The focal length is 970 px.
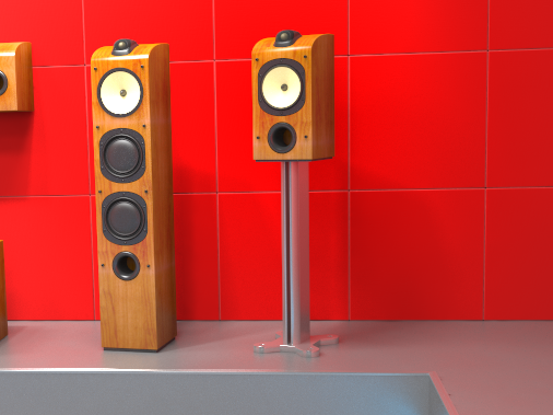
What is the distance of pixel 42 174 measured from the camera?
12.3 ft

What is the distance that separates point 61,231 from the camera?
3.76 meters

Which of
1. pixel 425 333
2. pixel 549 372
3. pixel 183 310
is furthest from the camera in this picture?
pixel 183 310

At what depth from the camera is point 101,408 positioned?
9.87 feet

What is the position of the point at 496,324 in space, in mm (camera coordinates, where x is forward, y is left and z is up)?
(3680, -811, -436)

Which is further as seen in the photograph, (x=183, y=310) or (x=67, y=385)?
(x=183, y=310)

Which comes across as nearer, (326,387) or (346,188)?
(326,387)

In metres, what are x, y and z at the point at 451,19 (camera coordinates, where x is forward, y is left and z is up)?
(3.66, -0.63, 0.68)

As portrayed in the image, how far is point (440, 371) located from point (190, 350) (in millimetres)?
837

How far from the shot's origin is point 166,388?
2996mm

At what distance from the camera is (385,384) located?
2979 mm

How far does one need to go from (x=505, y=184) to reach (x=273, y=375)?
4.14 feet

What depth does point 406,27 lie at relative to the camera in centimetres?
366

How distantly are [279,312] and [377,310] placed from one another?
37cm

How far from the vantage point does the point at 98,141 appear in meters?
3.21

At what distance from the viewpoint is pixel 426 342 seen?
339cm

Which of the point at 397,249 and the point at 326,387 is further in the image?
the point at 397,249

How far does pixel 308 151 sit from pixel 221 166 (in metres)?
0.67

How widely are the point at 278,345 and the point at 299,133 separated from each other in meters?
0.71

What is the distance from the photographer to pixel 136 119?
3181 mm

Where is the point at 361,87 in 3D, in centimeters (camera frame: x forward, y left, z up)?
(369, -31, 45)

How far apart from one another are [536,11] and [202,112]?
4.12 feet

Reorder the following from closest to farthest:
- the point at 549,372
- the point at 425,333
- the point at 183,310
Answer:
the point at 549,372
the point at 425,333
the point at 183,310
